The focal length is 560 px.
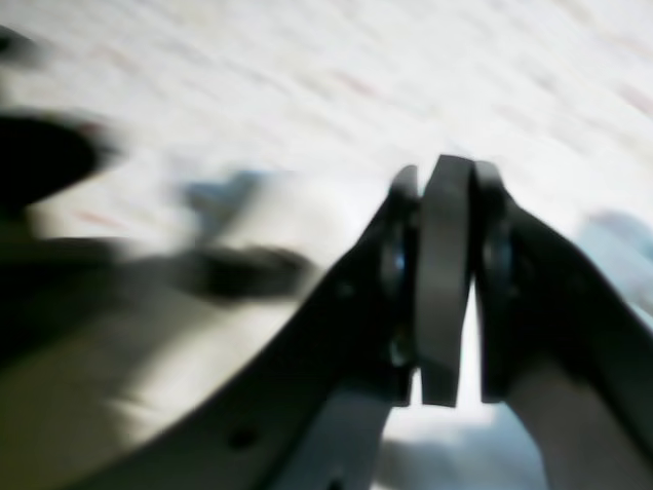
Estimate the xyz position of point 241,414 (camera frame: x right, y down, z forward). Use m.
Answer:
(-0.008, 0.018, 0.066)

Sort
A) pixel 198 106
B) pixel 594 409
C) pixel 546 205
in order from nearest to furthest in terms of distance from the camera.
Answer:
pixel 594 409 < pixel 546 205 < pixel 198 106

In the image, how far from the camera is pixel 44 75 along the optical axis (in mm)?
407

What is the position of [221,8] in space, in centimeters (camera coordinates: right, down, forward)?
(-6.1, -14.3, 35.7)

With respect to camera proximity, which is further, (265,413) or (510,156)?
(510,156)

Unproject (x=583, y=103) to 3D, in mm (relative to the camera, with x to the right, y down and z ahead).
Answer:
(115, -64, 233)

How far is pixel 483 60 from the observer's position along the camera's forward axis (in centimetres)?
26.4

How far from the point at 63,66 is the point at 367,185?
0.24m

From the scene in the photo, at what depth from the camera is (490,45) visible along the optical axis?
0.26 m

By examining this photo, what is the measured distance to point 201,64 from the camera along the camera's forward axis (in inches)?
13.73

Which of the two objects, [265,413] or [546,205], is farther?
[546,205]

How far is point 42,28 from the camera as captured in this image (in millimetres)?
424

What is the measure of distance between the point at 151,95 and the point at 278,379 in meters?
0.32

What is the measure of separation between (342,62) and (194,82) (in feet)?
0.31

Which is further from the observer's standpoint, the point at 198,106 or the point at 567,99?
the point at 198,106

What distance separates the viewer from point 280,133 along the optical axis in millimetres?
308

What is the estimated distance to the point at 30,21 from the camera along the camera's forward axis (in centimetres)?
43.2

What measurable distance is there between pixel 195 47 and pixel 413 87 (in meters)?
0.15

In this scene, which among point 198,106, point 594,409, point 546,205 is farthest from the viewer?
point 198,106

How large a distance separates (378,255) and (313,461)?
33mm

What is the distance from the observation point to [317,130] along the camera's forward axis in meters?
0.30

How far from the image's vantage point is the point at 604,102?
22.9cm

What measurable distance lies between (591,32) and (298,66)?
0.515 feet
